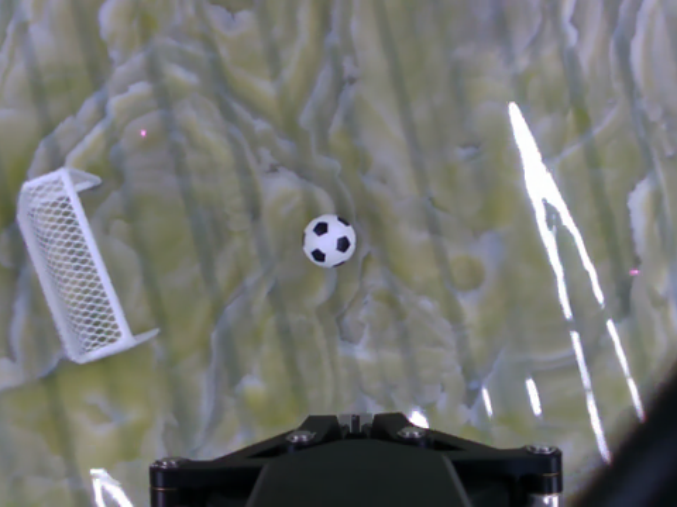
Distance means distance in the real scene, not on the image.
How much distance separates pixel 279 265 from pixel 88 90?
17.6cm

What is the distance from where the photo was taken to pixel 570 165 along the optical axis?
0.446 m

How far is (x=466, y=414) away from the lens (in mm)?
445

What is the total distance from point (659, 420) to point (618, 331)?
0.231 ft

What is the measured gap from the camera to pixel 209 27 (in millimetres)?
444

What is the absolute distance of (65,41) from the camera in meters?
0.442

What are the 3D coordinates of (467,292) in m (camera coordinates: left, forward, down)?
(-0.091, 0.445, 0.027)

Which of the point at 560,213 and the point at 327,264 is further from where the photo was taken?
the point at 560,213

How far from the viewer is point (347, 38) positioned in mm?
444

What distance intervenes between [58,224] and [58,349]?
0.281ft

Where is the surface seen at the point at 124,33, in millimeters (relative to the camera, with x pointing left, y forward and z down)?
(145, 443, -150)

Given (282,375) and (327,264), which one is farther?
(282,375)

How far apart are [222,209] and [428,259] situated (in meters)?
0.148

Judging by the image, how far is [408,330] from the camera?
0.445m

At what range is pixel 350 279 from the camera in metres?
0.445

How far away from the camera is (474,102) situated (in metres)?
0.445

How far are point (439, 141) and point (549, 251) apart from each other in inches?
4.32

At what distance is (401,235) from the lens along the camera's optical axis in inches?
17.51

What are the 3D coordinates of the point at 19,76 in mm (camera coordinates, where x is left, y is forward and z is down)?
(216, 442, -120)

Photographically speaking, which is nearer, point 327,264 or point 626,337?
point 327,264

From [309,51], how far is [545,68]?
0.165 m
